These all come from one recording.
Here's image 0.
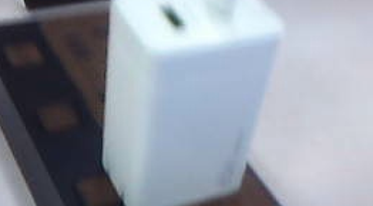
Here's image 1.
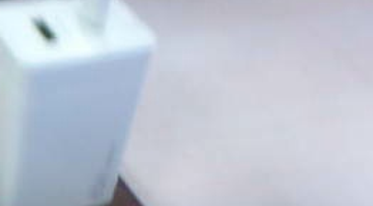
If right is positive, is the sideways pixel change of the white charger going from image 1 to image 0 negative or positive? positive
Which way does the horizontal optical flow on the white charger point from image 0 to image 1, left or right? left
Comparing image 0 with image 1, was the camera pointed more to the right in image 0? no
